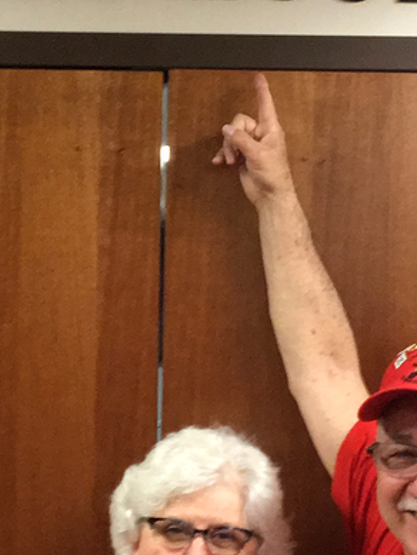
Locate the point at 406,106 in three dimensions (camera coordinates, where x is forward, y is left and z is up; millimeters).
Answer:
(1548, -466, 404)

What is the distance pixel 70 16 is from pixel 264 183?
62cm

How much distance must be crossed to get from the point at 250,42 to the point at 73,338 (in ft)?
2.67

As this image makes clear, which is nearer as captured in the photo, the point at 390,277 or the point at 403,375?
the point at 403,375

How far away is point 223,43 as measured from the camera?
5.01 feet

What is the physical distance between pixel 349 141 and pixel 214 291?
475 millimetres

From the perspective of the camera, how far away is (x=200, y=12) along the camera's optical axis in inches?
60.6

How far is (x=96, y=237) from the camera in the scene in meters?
1.53

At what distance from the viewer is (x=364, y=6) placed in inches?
61.2

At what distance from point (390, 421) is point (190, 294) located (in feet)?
1.92

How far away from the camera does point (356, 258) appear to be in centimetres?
156

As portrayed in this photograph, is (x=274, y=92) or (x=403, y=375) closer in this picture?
(x=403, y=375)

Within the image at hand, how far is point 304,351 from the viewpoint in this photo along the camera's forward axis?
4.78 ft

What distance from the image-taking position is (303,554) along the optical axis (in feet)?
5.17

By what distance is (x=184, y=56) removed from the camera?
1522mm

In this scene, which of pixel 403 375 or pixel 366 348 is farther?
pixel 366 348

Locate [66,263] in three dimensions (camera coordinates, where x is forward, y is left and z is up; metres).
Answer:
(1.53, 0.33, 0.03)

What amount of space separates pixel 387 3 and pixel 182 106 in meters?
0.55

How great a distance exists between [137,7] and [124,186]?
428 millimetres

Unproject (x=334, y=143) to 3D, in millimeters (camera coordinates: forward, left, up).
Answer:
(1548, -298, 317)

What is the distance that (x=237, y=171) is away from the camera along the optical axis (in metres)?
1.55
